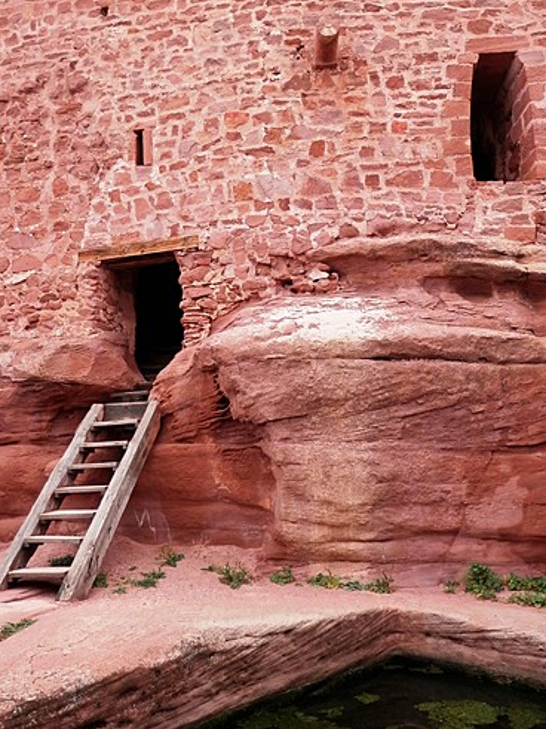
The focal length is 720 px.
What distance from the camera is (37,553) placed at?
740 cm

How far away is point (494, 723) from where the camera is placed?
474cm

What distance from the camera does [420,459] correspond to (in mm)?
6670

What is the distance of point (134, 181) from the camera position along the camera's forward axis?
28.1ft

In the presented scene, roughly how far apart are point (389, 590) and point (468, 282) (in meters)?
3.11

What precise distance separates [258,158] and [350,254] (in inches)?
64.0

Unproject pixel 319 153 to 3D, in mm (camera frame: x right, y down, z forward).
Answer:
(522, -2354, 8044)

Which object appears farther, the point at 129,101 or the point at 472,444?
the point at 129,101

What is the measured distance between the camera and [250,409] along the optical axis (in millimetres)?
6948

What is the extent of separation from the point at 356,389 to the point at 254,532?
74.3 inches

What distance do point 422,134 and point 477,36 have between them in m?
1.33

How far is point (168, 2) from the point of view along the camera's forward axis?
8807mm

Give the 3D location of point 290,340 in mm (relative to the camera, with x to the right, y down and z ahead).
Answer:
(163, -226, 6877)

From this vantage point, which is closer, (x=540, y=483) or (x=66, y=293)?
(x=540, y=483)

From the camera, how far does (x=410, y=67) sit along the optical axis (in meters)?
8.11

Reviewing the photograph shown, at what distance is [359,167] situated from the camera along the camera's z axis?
7.96m

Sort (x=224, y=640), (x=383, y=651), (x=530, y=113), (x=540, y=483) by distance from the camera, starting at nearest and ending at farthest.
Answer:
(x=224, y=640) < (x=383, y=651) < (x=540, y=483) < (x=530, y=113)

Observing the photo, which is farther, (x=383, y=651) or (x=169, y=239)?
(x=169, y=239)

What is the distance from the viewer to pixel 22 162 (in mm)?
9114

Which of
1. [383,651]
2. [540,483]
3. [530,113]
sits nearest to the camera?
[383,651]

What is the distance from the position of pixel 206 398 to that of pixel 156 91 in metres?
3.88

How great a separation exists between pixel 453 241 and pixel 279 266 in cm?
188

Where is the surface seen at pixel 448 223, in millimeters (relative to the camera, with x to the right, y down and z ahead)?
(1893, -1518, 7745)
